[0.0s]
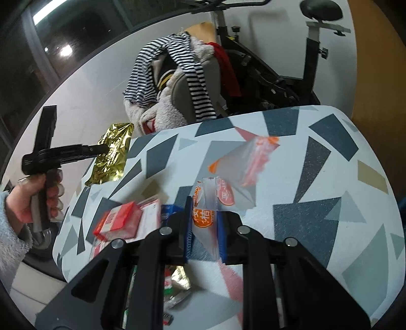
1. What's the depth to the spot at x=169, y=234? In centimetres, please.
7.3cm
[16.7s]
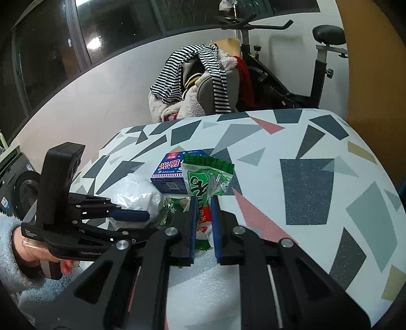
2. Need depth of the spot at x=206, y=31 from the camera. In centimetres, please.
101.5cm
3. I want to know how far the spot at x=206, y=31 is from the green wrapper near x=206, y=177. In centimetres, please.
147.2cm
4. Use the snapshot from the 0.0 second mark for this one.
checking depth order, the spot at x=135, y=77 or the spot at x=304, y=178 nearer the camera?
the spot at x=304, y=178
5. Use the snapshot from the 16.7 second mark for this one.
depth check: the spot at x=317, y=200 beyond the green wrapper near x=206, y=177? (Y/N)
Y
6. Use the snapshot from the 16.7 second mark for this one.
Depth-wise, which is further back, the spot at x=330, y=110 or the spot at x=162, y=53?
the spot at x=162, y=53
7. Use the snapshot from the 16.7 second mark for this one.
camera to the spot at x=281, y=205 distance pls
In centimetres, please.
20.0cm
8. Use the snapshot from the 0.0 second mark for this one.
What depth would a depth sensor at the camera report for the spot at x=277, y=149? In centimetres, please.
28.2cm
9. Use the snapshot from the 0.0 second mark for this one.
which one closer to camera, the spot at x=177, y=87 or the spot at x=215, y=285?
the spot at x=215, y=285
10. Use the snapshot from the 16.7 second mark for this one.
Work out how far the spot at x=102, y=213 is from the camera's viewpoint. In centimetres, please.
17.6cm
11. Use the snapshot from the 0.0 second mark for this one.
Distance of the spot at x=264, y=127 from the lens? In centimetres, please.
33.9cm
